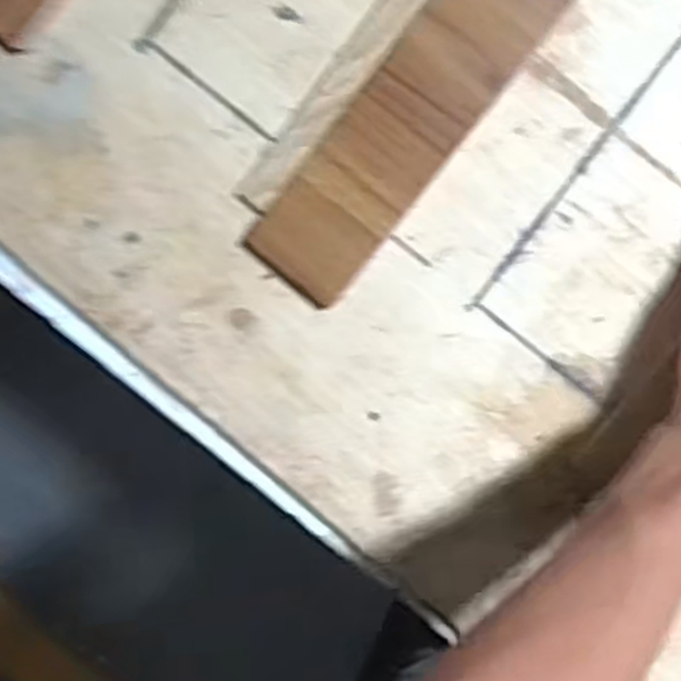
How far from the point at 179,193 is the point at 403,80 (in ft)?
0.474

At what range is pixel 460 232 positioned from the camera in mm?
488

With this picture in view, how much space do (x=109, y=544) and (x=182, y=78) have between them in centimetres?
110.9

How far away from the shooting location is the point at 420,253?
49.5 centimetres

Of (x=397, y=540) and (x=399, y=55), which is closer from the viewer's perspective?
(x=399, y=55)

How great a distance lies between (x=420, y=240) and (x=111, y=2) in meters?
0.221

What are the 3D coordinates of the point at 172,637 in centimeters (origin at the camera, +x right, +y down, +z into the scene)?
(-24.3, 43.7, 146.2)

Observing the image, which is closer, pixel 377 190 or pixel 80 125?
pixel 377 190

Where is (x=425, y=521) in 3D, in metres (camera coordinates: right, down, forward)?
(0.050, 0.100, 0.524)

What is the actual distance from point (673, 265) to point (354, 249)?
17.0 cm

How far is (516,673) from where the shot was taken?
33.2cm

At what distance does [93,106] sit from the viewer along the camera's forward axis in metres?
0.529

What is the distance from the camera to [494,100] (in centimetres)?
45.5

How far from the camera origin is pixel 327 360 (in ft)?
1.691

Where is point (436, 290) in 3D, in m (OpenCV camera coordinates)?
(0.053, -0.029, 0.495)

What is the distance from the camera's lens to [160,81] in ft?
1.682

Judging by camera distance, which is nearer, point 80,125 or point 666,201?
point 666,201

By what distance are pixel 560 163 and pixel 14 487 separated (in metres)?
1.267

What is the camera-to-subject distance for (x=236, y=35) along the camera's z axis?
49.9 cm

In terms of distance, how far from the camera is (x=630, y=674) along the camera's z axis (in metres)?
0.352

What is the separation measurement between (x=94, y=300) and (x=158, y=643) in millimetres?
1043
